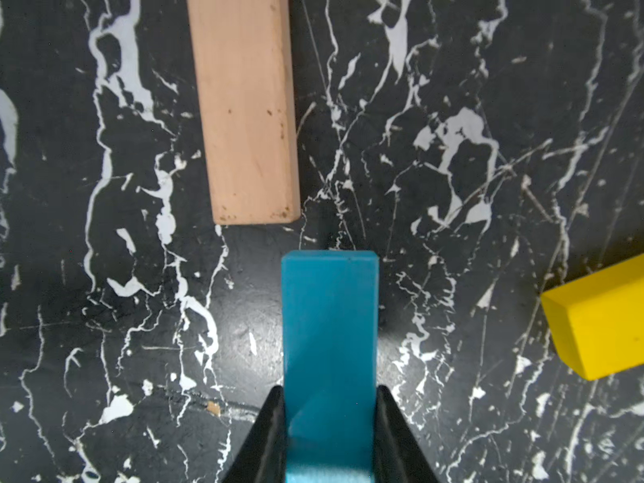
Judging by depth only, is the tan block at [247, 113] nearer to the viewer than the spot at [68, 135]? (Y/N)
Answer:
Y
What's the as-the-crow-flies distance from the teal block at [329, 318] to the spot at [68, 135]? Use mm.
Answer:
130 millimeters
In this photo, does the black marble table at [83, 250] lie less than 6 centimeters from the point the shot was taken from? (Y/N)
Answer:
N
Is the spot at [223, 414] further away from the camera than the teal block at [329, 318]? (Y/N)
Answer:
Y
